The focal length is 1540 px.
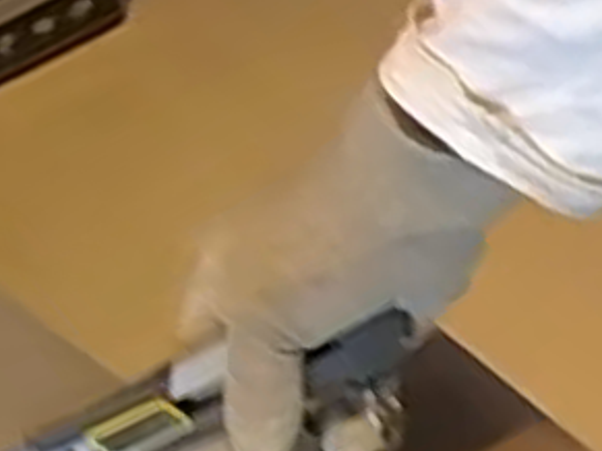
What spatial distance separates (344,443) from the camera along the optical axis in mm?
583

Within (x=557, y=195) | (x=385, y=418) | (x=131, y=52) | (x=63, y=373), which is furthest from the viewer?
(x=131, y=52)

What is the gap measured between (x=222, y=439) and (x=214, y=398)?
16mm

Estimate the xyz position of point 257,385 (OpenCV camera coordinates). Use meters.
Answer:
(-0.015, 0.055, 0.536)

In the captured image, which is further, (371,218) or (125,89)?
(125,89)

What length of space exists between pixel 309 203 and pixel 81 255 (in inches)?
34.17

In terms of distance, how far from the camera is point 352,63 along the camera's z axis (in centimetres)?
142.0

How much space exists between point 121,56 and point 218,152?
0.14 meters

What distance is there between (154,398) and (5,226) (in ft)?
2.64

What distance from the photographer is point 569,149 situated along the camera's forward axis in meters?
0.47

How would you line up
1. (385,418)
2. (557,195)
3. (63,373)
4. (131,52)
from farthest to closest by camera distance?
(131,52)
(63,373)
(385,418)
(557,195)

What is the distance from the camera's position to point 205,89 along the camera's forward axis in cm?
135.5

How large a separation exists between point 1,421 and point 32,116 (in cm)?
61.7

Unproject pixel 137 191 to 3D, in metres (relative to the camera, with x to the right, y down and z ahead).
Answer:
(-0.142, -0.030, 1.363)

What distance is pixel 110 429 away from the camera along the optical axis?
0.56 metres

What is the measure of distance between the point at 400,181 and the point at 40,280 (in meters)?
0.90

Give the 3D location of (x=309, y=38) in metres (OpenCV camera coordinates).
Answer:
(0.007, -0.168, 1.379)

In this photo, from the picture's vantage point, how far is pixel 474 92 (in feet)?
1.53

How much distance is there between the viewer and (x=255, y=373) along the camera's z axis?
1.750 feet

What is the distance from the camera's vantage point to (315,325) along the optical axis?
53.0 centimetres

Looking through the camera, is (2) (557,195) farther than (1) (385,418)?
No

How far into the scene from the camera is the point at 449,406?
25.84 inches

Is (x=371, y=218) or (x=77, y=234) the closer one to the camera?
(x=371, y=218)
